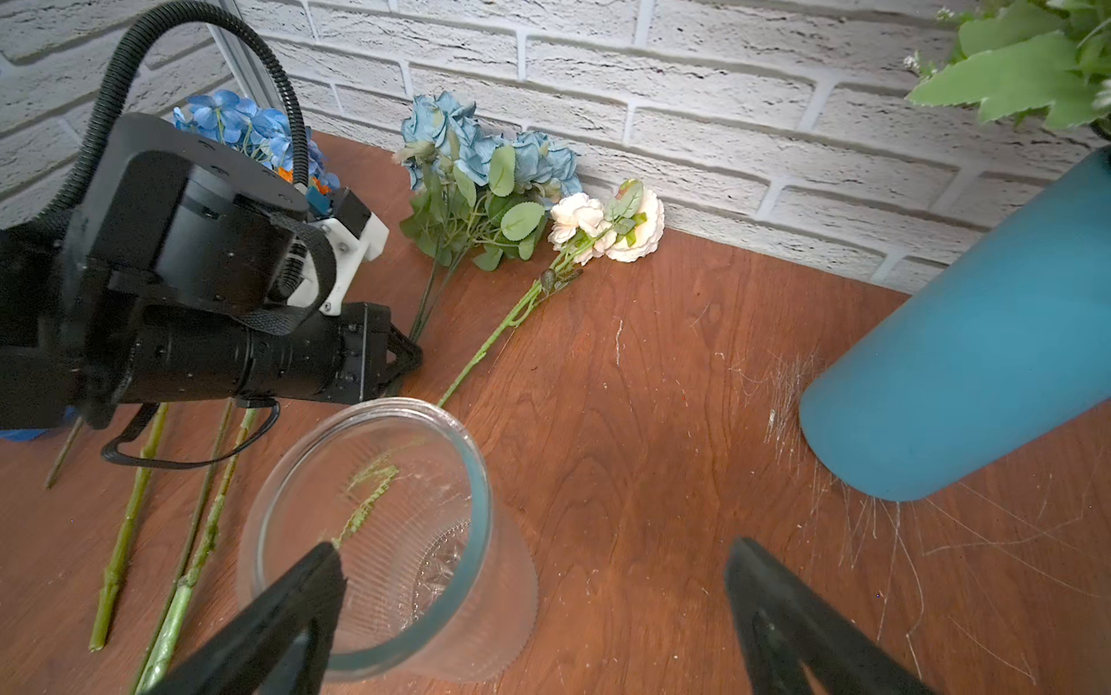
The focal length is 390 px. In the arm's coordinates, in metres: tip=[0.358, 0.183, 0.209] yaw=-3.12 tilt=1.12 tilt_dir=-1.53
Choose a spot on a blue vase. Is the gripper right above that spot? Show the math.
Blue vase: pixel (985, 363)
Going straight down, the gripper lands at: (540, 621)
Gap right in the picture ≈ 0.234 m
Gap up in the picture ≈ 0.093 m
Picture right, in the arm's axes = (cos(yaw), sin(yaw)) = (cos(-3.12), sin(-3.12)) = (-1.000, -0.022)
Picture up, in the arm's axes = (-sin(yaw), cos(yaw)) = (0.022, -1.000)
Move = gap right × picture right + gap up × picture up = 0.234 × (-1.000, -0.022) + 0.093 × (0.022, -1.000) = (-0.232, -0.098) m
Goal = tip + move = (0.358, 0.183) + (-0.232, -0.098) = (0.126, 0.085) m
Length of the move = √((-0.232)² + (-0.098)²) = 0.252 m
Lined up (within 0.02 m)? 0.252 ≥ 0.02, so no
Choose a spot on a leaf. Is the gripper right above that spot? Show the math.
Leaf: pixel (526, 213)
Going straight down, the gripper lands at: (540, 621)
Gap right in the picture ≈ -0.006 m
Gap up in the picture ≈ 0.313 m
Picture right, in the arm's axes = (cos(yaw), sin(yaw)) = (cos(-3.12), sin(-3.12)) = (-1.000, -0.022)
Picture up, in the arm's axes = (-sin(yaw), cos(yaw)) = (0.022, -1.000)
Move = gap right × picture right + gap up × picture up = -0.006 × (-1.000, -0.022) + 0.313 × (0.022, -1.000) = (0.013, -0.313) m
Goal = tip + move = (0.358, 0.183) + (0.013, -0.313) = (0.371, -0.130) m
Length of the move = √(0.013² + (-0.313)²) = 0.313 m
Lined up (within 0.02 m)? 0.313 ≥ 0.02, so no
